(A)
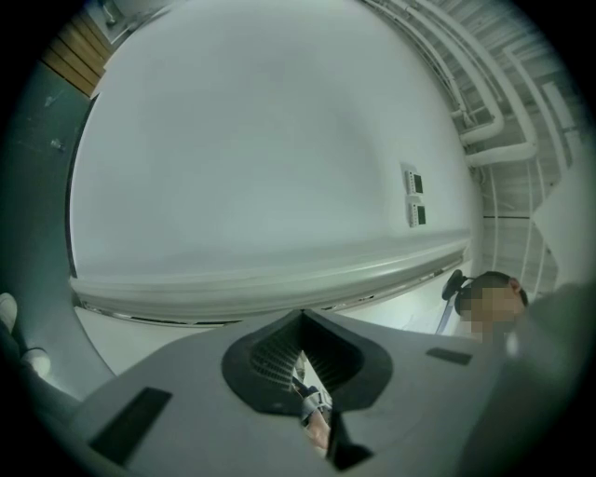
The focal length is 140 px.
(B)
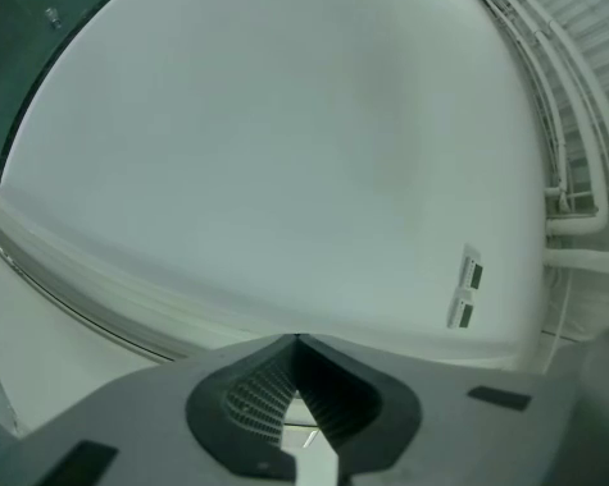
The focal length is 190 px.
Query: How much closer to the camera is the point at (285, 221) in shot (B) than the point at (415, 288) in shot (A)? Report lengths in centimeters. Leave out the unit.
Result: 7.9
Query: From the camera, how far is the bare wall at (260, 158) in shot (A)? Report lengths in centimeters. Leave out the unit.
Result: 29.5
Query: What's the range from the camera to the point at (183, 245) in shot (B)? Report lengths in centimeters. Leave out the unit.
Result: 29.3
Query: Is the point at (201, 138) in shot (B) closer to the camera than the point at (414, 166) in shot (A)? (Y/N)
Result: Y.
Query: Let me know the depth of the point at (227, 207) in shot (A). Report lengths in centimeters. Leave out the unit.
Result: 28.9
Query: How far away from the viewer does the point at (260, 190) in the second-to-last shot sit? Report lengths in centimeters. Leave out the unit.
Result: 30.0
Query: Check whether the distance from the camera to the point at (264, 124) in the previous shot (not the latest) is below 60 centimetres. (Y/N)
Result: Y.
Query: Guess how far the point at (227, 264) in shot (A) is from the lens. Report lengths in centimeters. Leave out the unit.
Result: 29.6
